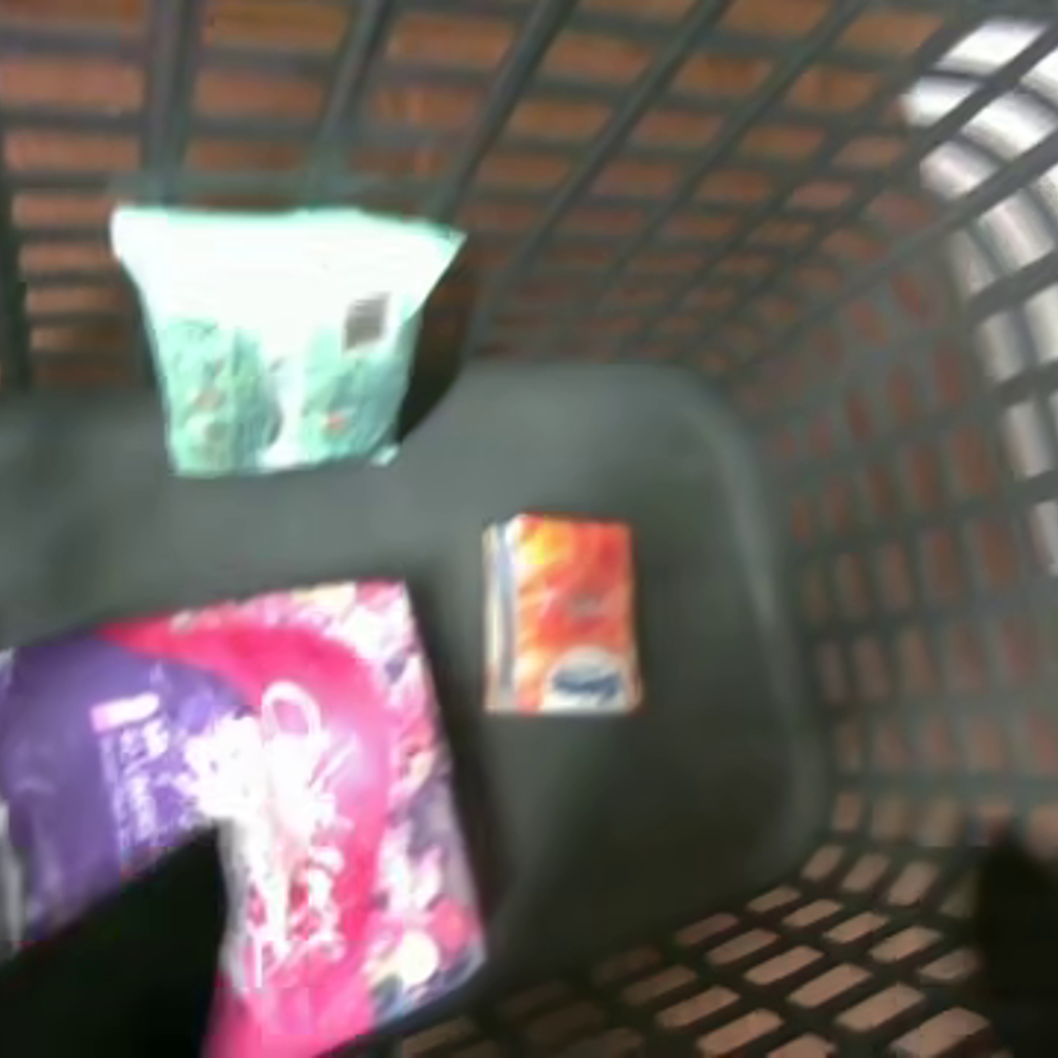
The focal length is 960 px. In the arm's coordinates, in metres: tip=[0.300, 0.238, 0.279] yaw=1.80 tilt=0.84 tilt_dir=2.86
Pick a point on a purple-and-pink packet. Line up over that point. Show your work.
Purple-and-pink packet: at (239, 794)
Going straight down, the gripper lands at: (251, 804)
Offset right in the picture ≈ -0.003 m
Offset up in the picture ≈ 0.003 m
Picture right, in the arm's axes = (cos(yaw), sin(yaw)) = (cos(1.80), sin(1.80)) = (-0.227, 0.974)
Picture up, in the arm's axes = (-sin(yaw), cos(yaw)) = (-0.974, -0.227)
Move = offset right × picture right + offset up × picture up = -0.003 × (-0.227, 0.974) + 0.003 × (-0.974, -0.227) = (-0.002, -0.004) m
Target = tip + move = (0.300, 0.238) + (-0.002, -0.004) = (0.298, 0.234) m
Length of the move = √((-0.002)² + (-0.004)²) = 0.004 m
Lined up already (within 0.02 m)? 0.004 < 0.02, so yes
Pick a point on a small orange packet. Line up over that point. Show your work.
Small orange packet: at (553, 612)
Going straight down, the gripper lands at: (251, 804)
Offset right in the picture ≈ 0.106 m
Offset up in the picture ≈ 0.068 m
Picture right, in the arm's axes = (cos(yaw), sin(yaw)) = (cos(1.80), sin(1.80)) = (-0.227, 0.974)
Picture up, in the arm's axes = (-sin(yaw), cos(yaw)) = (-0.974, -0.227)
Move = offset right × picture right + offset up × picture up = 0.106 × (-0.227, 0.974) + 0.068 × (-0.974, -0.227) = (-0.090, 0.088) m
Target = tip + move = (0.300, 0.238) + (-0.090, 0.088) = (0.210, 0.326) m
Length of the move = √((-0.090)² + 0.088²) = 0.126 m
Lined up already (within 0.02 m)? 0.126 ≥ 0.02, so no
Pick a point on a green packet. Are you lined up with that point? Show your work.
Green packet: at (286, 333)
Going straight down, the gripper lands at: (251, 804)
Offset right in the picture ≈ -0.009 m, after correcting for the viewing angle (in raw pixels, the point is right of the landing spot)
Offset up in the picture ≈ 0.124 m
Picture right, in the arm's axes = (cos(yaw), sin(yaw)) = (cos(1.80), sin(1.80)) = (-0.227, 0.974)
Picture up, in the arm's axes = (-sin(yaw), cos(yaw)) = (-0.974, -0.227)
Move = offset right × picture right + offset up × picture up = -0.009 × (-0.227, 0.974) + 0.124 × (-0.974, -0.227) = (-0.119, -0.037) m
Target = tip + move = (0.300, 0.238) + (-0.119, -0.037) = (0.181, 0.201) m
Length of the move = √((-0.119)² + (-0.037)²) = 0.125 m
Lined up (within 0.02 m)? 0.125 ≥ 0.02, so no
